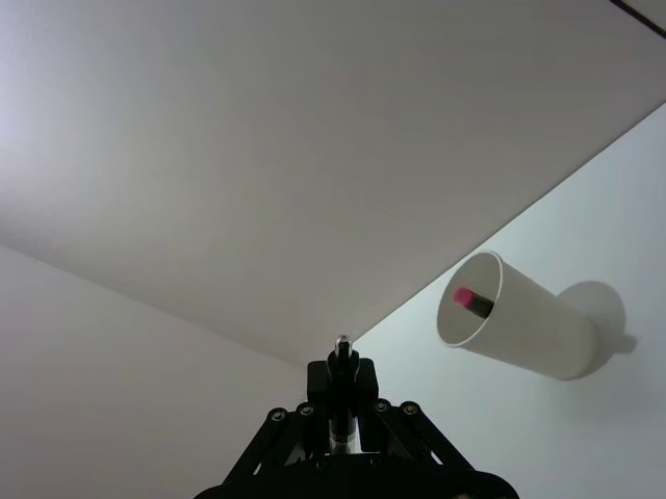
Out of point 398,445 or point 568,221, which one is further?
point 568,221

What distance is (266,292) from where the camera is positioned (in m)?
0.814

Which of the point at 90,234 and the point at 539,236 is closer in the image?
the point at 539,236

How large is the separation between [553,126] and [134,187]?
23.14 inches

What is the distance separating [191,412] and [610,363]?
795mm

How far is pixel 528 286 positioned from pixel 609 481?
0.502 feet

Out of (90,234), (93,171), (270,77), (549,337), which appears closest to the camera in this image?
(549,337)

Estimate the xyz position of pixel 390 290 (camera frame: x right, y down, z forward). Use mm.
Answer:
(108, 73, 733)

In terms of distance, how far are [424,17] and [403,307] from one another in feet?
1.564

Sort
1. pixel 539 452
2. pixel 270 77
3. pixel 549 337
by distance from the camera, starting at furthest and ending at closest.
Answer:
pixel 270 77, pixel 539 452, pixel 549 337

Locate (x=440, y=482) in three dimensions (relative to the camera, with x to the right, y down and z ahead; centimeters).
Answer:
(2.8, 6.0, 10.5)

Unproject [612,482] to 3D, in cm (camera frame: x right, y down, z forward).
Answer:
(20.6, 17.1, 29.8)

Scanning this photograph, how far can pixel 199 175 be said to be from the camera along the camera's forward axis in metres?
0.595

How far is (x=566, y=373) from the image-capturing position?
1.152ft

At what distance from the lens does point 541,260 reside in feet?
1.473

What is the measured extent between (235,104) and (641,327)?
0.459 meters

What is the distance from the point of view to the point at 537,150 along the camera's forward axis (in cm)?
46.0

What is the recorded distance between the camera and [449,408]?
500 millimetres

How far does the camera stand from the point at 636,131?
1.273ft

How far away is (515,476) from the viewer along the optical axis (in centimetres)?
37.6

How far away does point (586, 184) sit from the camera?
0.426m

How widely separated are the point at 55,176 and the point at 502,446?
74.1 centimetres

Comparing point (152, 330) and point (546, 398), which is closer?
point (546, 398)
